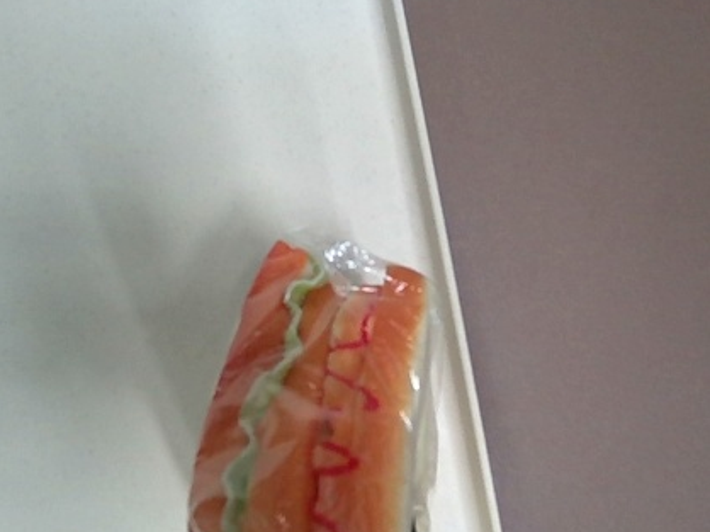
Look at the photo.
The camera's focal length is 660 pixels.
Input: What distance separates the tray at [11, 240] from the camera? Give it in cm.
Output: Approximately 22.6 cm.
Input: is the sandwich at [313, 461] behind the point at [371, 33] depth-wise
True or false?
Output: False.
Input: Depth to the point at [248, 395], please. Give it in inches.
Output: That's 5.5 in.
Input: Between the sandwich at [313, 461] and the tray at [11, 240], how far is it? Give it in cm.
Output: Around 16.0 cm.
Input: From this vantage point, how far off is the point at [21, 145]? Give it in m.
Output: It's about 0.228 m away.
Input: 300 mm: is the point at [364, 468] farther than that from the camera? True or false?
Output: False.
